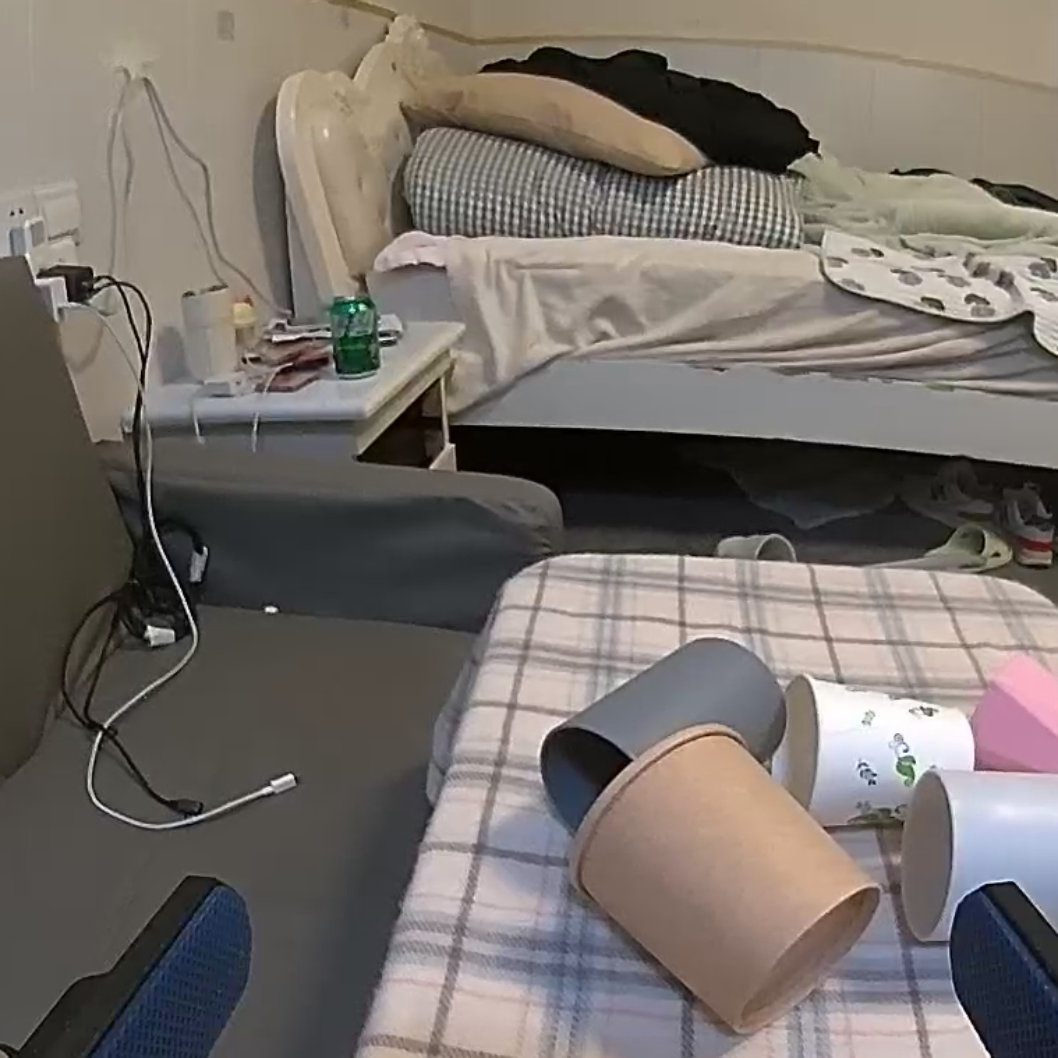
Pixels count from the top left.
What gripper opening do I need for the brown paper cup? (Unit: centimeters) 7.4cm
